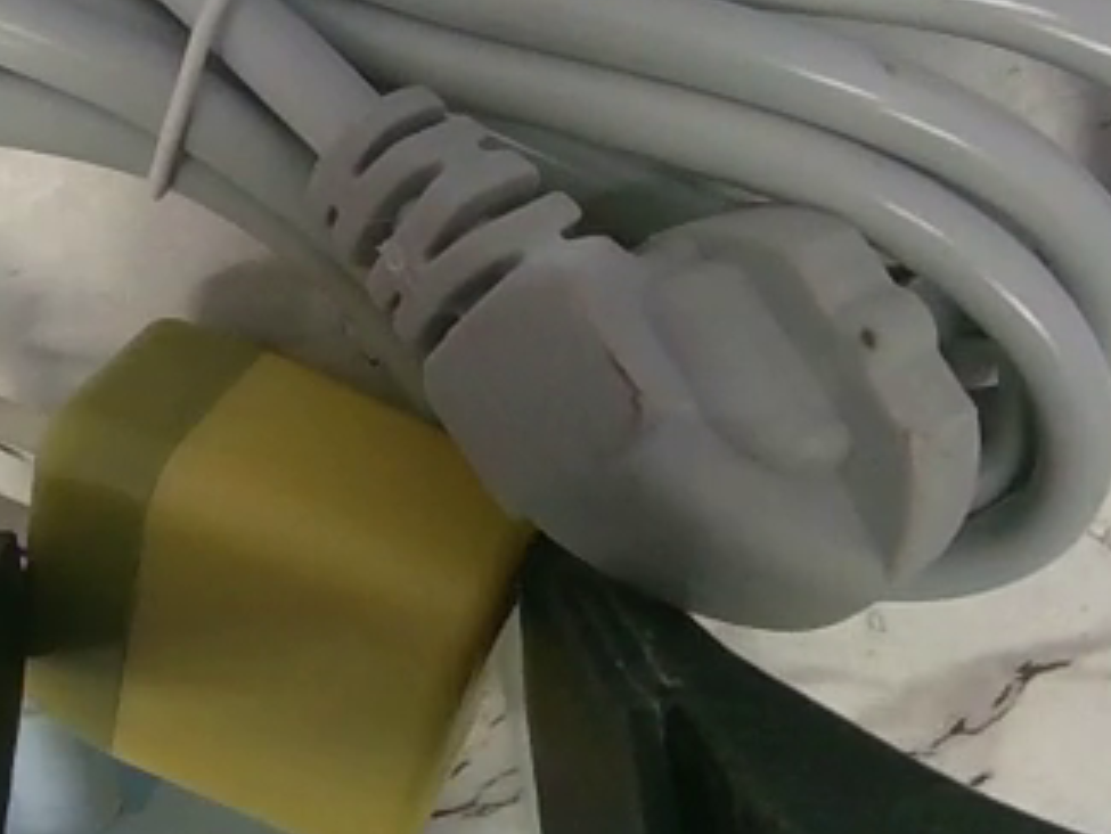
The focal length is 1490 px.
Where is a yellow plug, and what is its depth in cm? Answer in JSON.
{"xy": [275, 548], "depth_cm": 13.2}
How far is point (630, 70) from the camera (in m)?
0.12
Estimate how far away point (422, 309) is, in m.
0.11
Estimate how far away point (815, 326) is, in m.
0.11
